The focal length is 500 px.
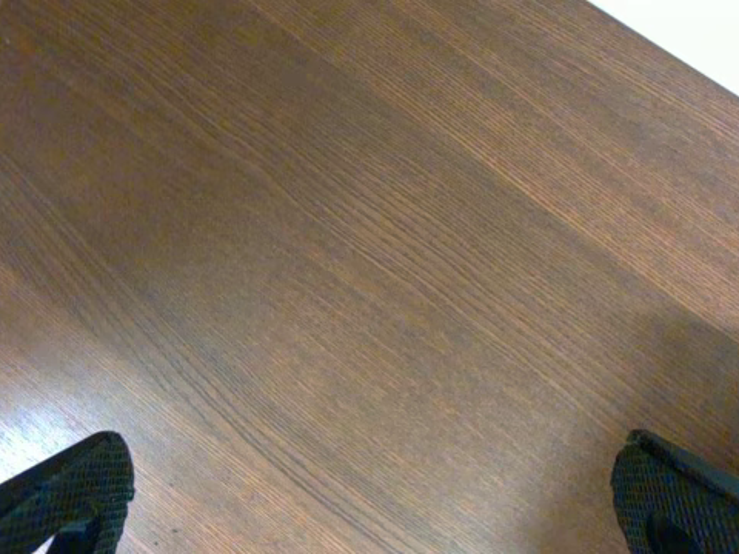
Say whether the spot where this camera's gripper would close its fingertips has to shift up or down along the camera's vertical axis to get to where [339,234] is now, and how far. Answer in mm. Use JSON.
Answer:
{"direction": "up", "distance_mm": 66}

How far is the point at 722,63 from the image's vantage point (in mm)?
358

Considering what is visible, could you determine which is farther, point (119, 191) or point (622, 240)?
point (119, 191)

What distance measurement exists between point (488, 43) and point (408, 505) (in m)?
0.348

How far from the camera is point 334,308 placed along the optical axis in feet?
1.217

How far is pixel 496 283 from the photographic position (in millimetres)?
362

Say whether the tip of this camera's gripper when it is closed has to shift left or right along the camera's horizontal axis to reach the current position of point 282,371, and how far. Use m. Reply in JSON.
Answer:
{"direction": "left", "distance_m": 0.066}

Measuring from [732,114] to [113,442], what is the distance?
17.21 inches

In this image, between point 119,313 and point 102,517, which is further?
point 119,313

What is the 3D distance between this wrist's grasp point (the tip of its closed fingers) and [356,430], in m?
0.278

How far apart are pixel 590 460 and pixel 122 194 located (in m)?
0.402

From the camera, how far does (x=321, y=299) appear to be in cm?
37.3

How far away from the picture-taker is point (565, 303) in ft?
1.171

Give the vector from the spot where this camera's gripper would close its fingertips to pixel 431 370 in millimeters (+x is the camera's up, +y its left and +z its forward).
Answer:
(-33, -44, 266)

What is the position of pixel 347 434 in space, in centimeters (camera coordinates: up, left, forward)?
(-11.5, 1.6, 36.3)

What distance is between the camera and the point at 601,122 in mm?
365

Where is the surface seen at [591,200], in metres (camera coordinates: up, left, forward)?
(0.056, -0.163, 0.361)

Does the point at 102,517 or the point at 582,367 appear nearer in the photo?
the point at 102,517

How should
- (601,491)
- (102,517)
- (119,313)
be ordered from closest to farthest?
(102,517), (601,491), (119,313)

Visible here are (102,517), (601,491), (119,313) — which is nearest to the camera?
(102,517)

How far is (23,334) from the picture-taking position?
0.391 m

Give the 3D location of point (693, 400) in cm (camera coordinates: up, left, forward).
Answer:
(-8.8, -22.9, 34.4)

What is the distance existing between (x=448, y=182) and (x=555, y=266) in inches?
3.91

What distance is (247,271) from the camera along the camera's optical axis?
379 millimetres

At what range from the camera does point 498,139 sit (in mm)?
371

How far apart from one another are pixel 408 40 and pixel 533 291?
8.40 inches

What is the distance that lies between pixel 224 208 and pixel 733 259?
0.376 meters
